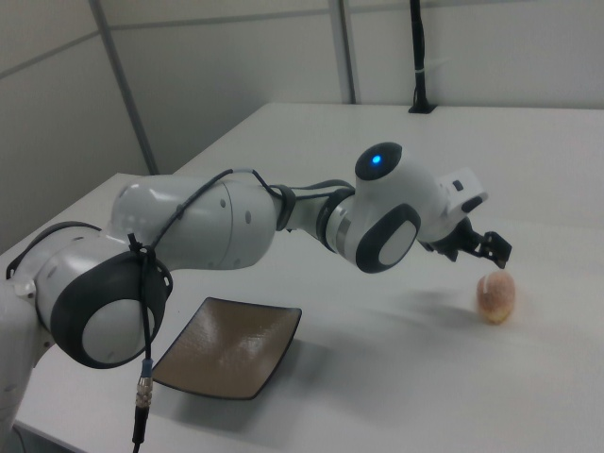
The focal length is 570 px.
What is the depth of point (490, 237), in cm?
89.8
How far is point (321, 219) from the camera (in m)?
0.842
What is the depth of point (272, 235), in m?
0.675
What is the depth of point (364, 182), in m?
0.773
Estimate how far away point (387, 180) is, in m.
0.758
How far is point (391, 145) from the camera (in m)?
0.782
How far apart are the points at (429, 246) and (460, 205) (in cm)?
17.8
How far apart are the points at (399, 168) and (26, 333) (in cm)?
48.0
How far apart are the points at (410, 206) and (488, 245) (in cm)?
18.4
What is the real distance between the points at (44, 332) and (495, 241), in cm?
65.5
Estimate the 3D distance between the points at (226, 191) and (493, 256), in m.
0.501
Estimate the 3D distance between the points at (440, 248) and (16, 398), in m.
0.623
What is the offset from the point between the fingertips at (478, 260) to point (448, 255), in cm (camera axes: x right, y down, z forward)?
-5.0, -0.8, 1.1
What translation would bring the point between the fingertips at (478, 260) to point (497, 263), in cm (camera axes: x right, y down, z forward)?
1.5, 0.3, -5.3
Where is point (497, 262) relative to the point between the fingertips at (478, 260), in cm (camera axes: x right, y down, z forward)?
1.5, 0.2, -5.5
